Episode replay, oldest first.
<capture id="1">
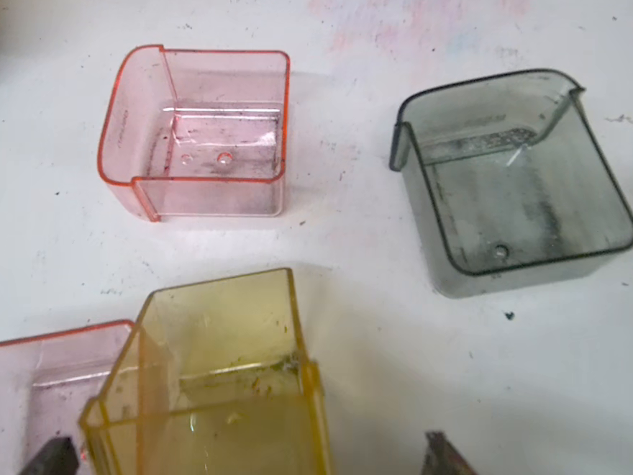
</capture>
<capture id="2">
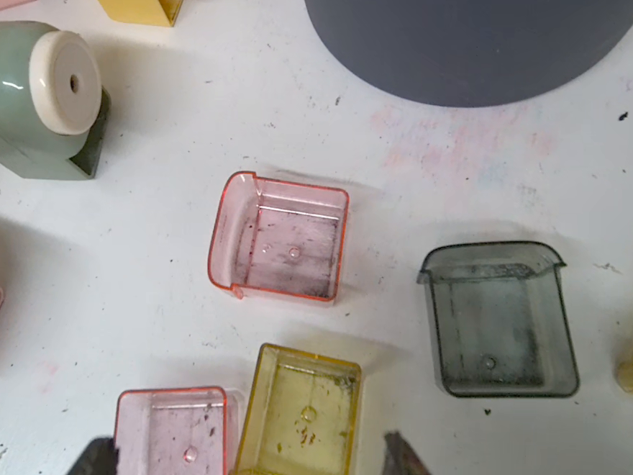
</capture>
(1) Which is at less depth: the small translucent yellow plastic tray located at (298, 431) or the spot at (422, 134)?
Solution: the small translucent yellow plastic tray located at (298, 431)
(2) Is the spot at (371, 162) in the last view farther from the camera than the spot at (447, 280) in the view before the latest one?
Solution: yes
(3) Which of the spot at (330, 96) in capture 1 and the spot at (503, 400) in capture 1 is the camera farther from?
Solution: the spot at (330, 96) in capture 1
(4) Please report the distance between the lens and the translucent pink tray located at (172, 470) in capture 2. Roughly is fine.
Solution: 23 centimetres
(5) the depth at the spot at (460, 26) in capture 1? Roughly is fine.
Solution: 21 centimetres
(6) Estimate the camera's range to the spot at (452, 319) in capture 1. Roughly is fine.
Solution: 16 centimetres
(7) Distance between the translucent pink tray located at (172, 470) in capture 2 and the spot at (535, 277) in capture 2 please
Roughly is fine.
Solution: 19 centimetres
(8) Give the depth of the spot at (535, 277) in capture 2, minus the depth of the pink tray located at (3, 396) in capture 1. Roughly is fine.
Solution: 8 centimetres
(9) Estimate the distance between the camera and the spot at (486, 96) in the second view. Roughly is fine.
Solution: 26 centimetres
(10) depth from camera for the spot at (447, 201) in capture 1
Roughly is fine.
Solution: 18 centimetres
